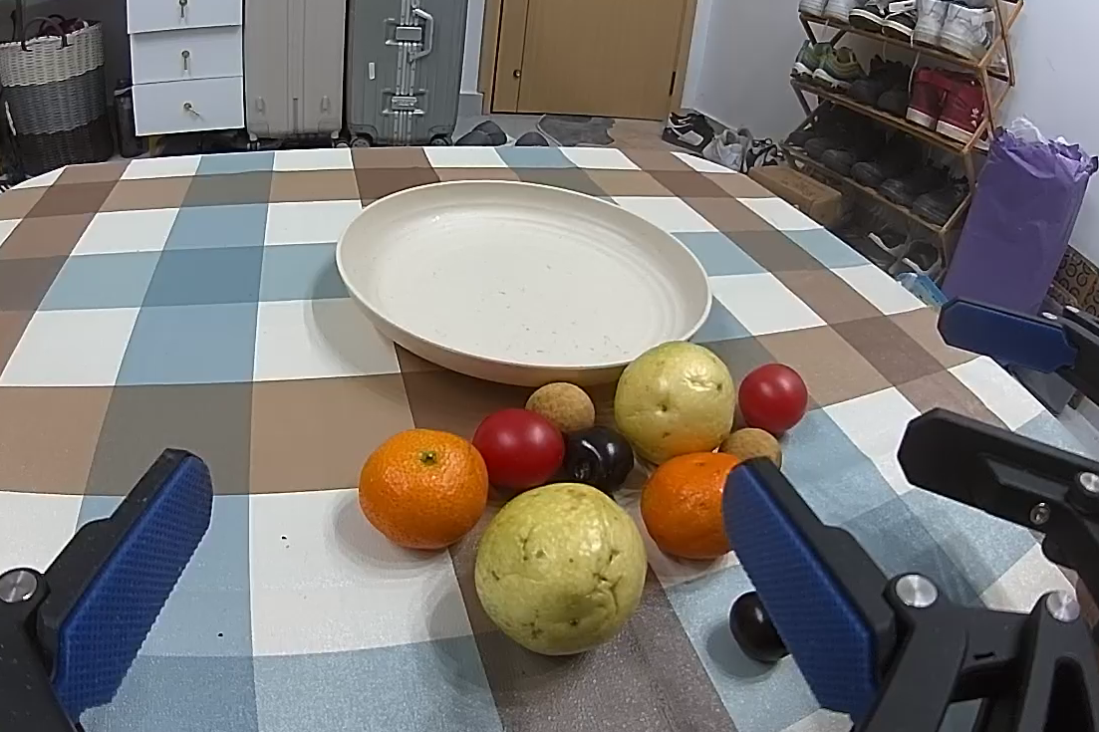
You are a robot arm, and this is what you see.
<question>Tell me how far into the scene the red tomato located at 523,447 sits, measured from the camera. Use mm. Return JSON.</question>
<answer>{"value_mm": 205}</answer>
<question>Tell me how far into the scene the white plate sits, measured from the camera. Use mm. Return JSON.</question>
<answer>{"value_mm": 340}</answer>
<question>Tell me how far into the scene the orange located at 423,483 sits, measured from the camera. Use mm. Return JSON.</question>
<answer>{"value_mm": 176}</answer>
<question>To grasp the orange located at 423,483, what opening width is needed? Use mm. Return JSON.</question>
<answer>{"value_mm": 40}</answer>
